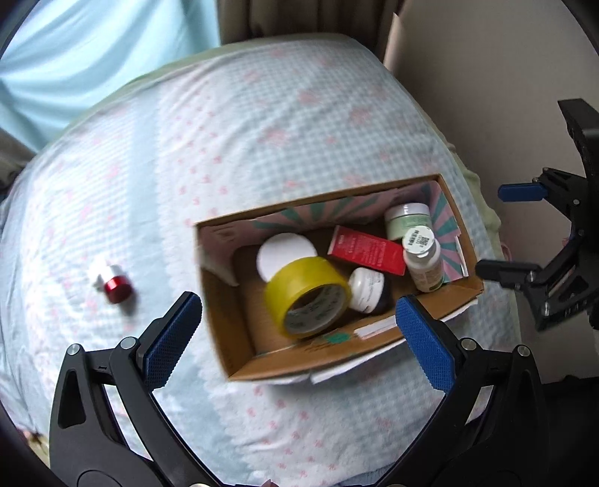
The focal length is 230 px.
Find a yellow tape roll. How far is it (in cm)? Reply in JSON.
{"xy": [313, 276], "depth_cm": 24.2}
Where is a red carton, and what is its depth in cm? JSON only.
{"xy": [356, 247], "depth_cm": 29.4}
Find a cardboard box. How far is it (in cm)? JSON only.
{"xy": [252, 350], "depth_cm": 28.0}
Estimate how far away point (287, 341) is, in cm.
28.9
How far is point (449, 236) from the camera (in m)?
0.263
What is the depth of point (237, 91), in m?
0.454
